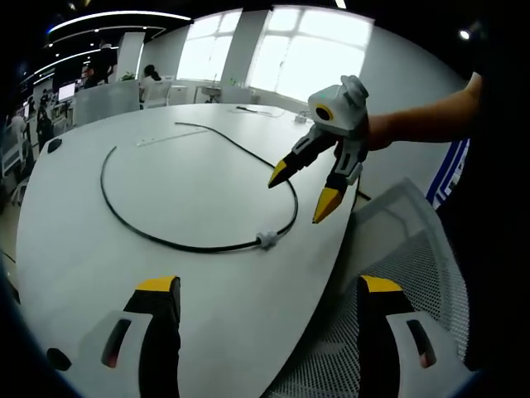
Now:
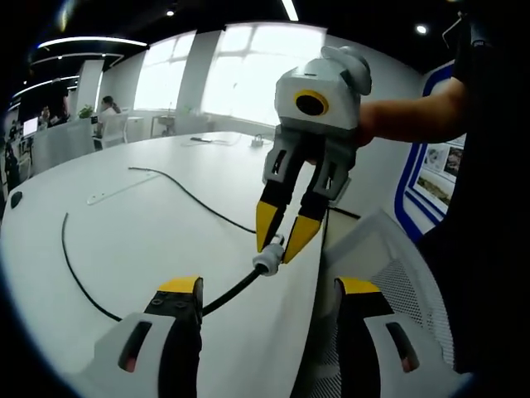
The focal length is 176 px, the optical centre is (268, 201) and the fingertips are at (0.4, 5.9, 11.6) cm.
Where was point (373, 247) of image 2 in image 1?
[400, 213]
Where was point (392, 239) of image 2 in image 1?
[418, 208]
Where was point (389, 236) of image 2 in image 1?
[416, 205]
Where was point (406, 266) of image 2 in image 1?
[430, 238]
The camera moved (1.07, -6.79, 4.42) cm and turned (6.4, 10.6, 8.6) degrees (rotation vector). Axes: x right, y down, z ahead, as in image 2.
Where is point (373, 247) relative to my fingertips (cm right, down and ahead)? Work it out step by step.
In image 1: (400, 213)
Lens distortion: too large to triangulate
Depth by eye ≈ 28.0 cm
Right of the camera ≈ 19.9 cm
Down from the camera ≈ 8.6 cm
Offset = (right, down, depth) - fingertips = (19.9, 8.6, 28.0) - (0.4, 5.9, 11.6) = (19.5, 2.7, 16.4) cm
Between the fingers? no
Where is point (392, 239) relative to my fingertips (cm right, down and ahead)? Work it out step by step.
In image 1: (418, 208)
Lens distortion: too large to triangulate
Depth by eye ≈ 24.4 cm
Right of the camera ≈ 21.4 cm
Down from the camera ≈ 6.5 cm
Offset = (right, down, depth) - fingertips = (21.4, 6.5, 24.4) - (0.4, 5.9, 11.6) = (21.0, 0.6, 12.8) cm
Between the fingers? no
